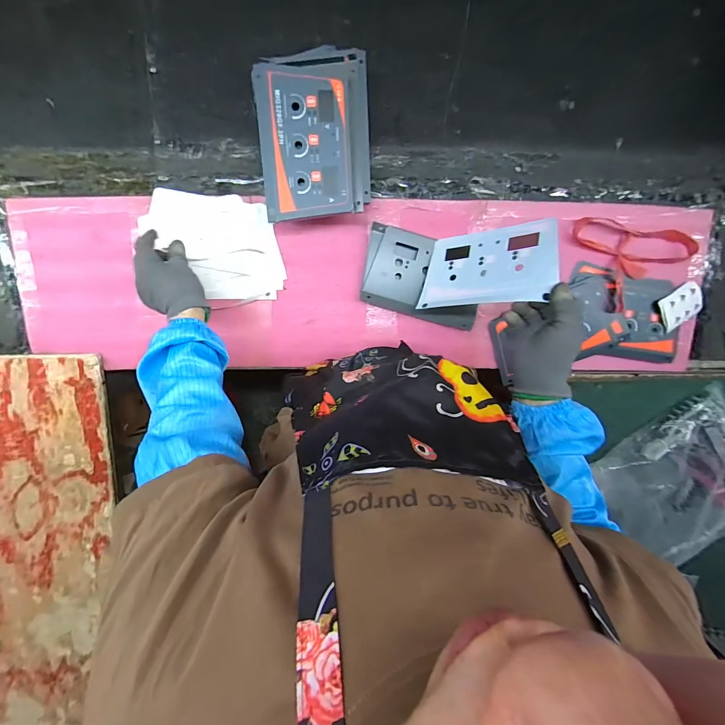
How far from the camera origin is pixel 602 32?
0.559 meters

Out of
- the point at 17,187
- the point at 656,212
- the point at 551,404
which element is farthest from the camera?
the point at 656,212

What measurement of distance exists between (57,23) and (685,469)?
51.16 inches

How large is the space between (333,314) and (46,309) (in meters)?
0.486

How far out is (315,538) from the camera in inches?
8.41

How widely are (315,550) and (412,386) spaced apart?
0.174 meters

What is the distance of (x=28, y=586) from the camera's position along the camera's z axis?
0.655 meters

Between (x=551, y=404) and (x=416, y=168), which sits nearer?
(x=551, y=404)

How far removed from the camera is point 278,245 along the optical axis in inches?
22.24

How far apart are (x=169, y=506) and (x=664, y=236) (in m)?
0.810

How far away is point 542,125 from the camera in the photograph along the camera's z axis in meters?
0.550

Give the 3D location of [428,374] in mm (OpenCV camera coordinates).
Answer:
(68, 12, 352)

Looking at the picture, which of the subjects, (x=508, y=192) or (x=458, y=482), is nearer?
(x=458, y=482)

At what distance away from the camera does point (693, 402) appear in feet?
1.996

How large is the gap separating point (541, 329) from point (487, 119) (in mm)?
388

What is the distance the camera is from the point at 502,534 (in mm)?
204

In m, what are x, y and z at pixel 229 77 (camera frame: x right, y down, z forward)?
(-0.209, -0.448, 0.535)

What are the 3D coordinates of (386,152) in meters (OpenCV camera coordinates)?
(0.039, -0.340, 0.552)

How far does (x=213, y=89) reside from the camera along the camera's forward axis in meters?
0.537

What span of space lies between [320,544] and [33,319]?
2.213 feet

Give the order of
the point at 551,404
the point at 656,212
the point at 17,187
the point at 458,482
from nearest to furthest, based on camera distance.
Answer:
1. the point at 458,482
2. the point at 551,404
3. the point at 17,187
4. the point at 656,212

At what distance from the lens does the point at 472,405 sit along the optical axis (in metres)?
0.336
